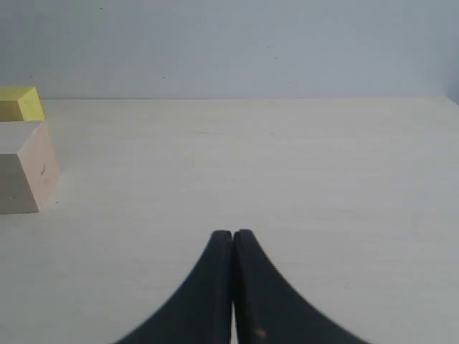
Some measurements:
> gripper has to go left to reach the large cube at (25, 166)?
yes
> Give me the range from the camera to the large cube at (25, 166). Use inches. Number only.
15.0
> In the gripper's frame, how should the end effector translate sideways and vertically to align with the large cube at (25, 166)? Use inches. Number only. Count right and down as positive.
(-8.5, 2.6)
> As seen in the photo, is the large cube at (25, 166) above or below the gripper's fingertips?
above
